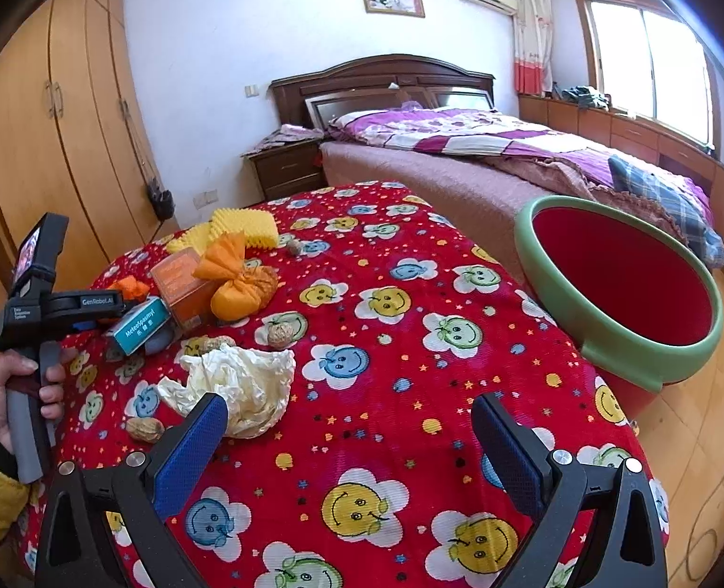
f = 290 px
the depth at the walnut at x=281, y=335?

7.2 in

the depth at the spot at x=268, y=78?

60.4 in

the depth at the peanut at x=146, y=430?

5.0 in

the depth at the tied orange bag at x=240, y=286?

8.3 in

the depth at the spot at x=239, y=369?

5.1 in

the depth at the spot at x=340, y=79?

67.3 in

